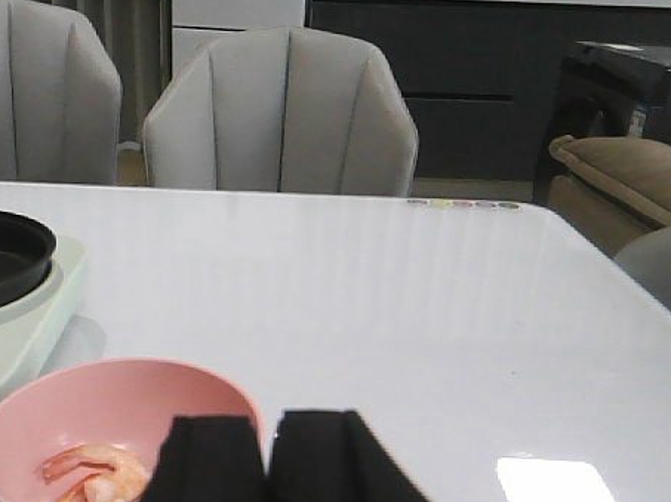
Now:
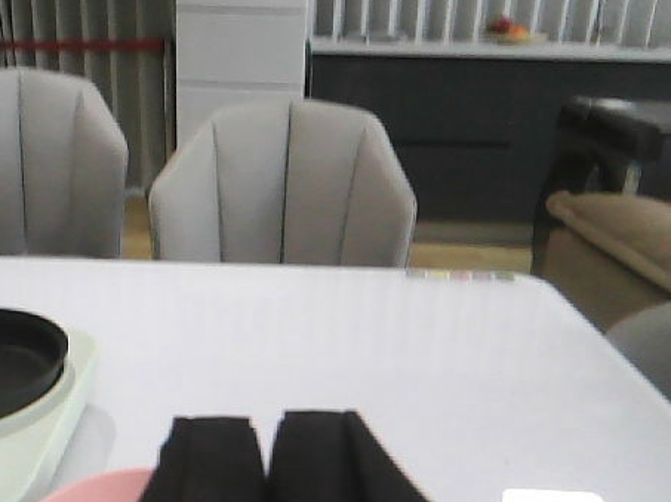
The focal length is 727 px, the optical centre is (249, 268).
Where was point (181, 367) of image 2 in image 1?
[174, 281]
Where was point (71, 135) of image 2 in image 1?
[63, 68]
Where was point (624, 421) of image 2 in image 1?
[631, 335]
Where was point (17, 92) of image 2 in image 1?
[6, 22]
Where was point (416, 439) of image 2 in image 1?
[417, 349]
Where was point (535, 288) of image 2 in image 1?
[539, 214]
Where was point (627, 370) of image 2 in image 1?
[634, 290]
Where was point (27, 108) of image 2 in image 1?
[17, 41]
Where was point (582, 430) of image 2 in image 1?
[589, 343]
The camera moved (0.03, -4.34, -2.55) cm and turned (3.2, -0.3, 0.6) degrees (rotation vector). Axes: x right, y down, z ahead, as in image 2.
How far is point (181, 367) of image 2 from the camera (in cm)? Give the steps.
In image 1: (174, 281)
Lens distortion: small
Corrected for the turn = (174, 281) rotated by (-3.2, 0.3, -0.6) degrees = (178, 322)
Parallax in y = 322 - 367 = -45 px
Pixels from centre = 322 - 268 = 54 px
Depth = (focal length · move down - pixels from centre · move ahead) / parallax = (727 · (-4.34) - 54 · (-2.55)) / (-45) = (-3155.18 - (-137.7)) / (-45) = -3017.48 / (-45) = 67.1 cm
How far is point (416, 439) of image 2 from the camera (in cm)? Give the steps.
In image 1: (417, 349)
Lens distortion: small
Corrected for the turn = (417, 349) rotated by (-3.2, 0.3, -0.6) degrees = (423, 389)
Parallax in y = 389 - 439 = -50 px
Pixels from centre = 389 - 268 = 121 px
Depth = (focal length · move down - pixels from centre · move ahead) / parallax = (727 · (-4.34) - 121 · (-2.55)) / (-50) = (-3155.18 - (-308.55)) / (-50) = -2846.63 / (-50) = 56.9 cm
